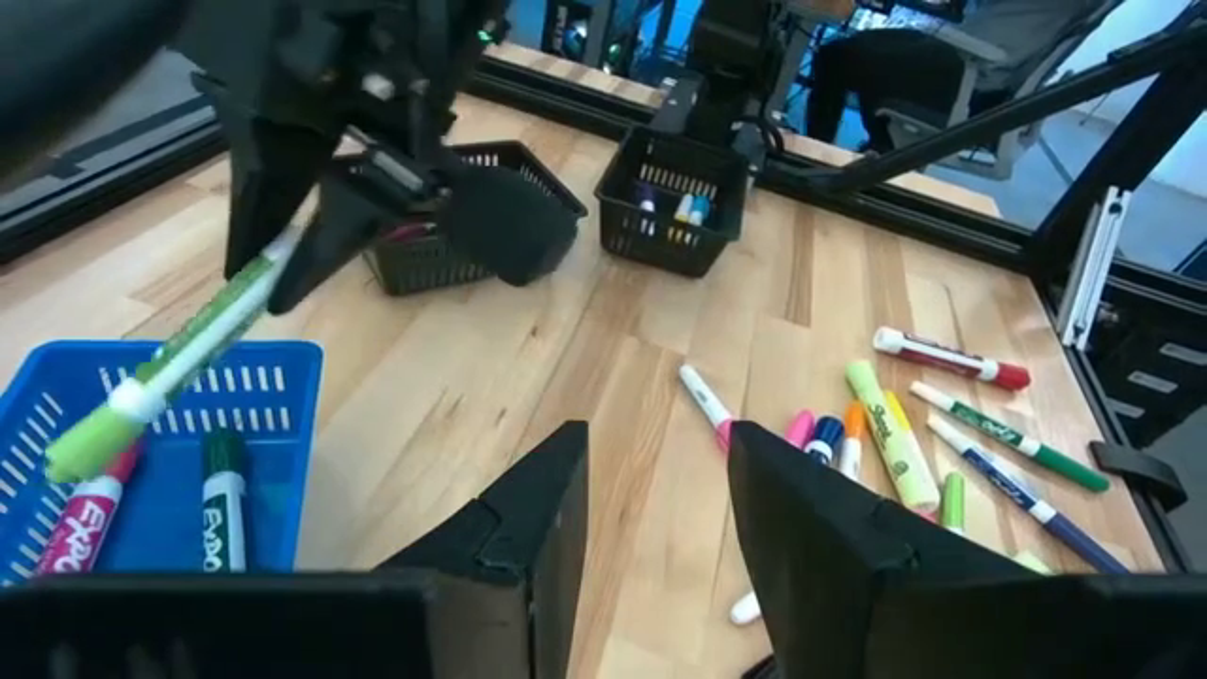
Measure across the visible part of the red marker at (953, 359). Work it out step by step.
Real size ≈ 12.1 cm
Edge pixels: (876, 337), (1028, 382)
Size in pixels = √((1028 − 876)² + (382 − 337)²) = 159 px
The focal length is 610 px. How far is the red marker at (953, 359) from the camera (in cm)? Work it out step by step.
Distance from the camera = focal length × real size / size in pixels = 610 × 12.1 / 159 = 46.4 cm
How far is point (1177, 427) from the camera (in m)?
0.672
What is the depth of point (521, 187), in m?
0.205
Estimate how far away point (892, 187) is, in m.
0.664
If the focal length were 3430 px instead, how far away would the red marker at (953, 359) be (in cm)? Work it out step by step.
Distance from the camera = focal length × real size / size in pixels = 3430 × 12.1 / 159 = 261.0 cm
